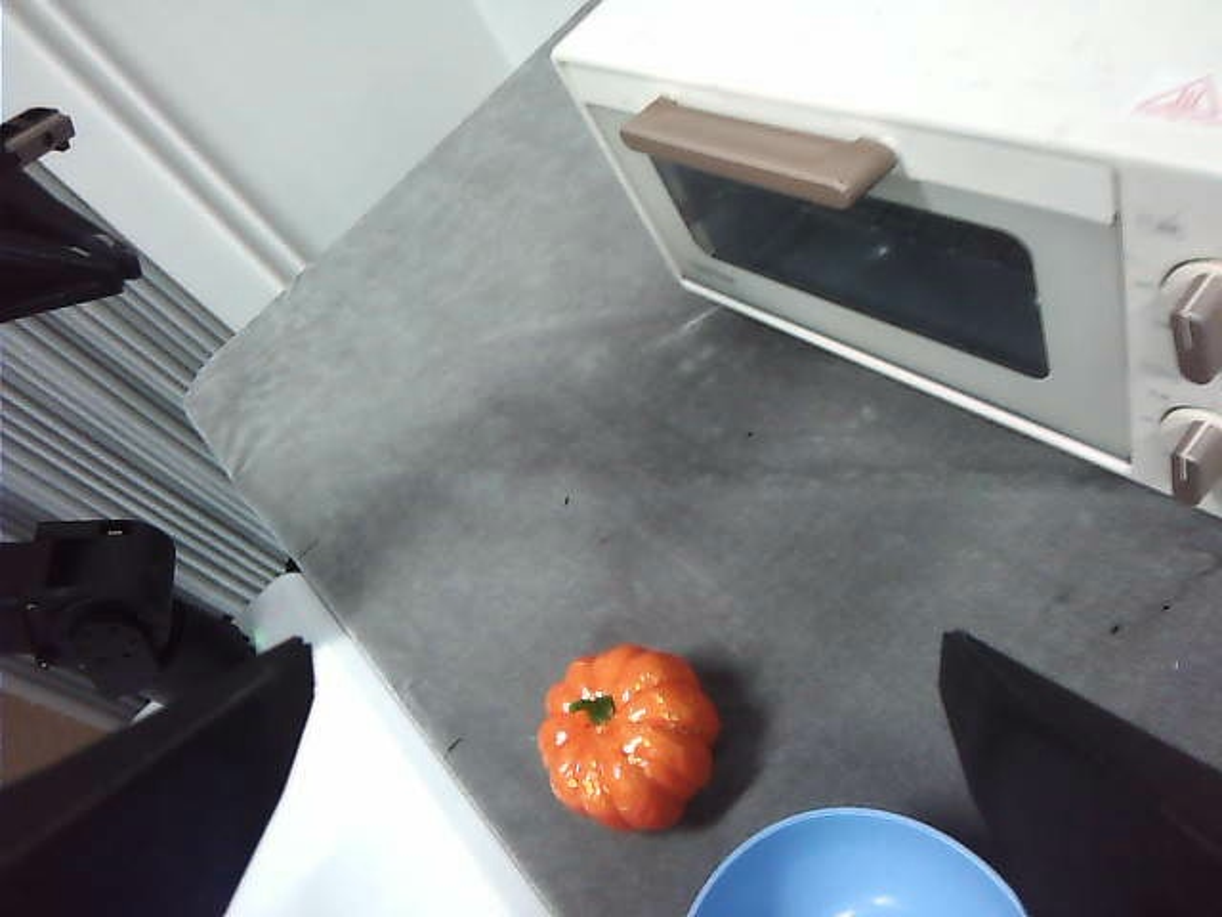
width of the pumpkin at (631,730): 3.1 inches.
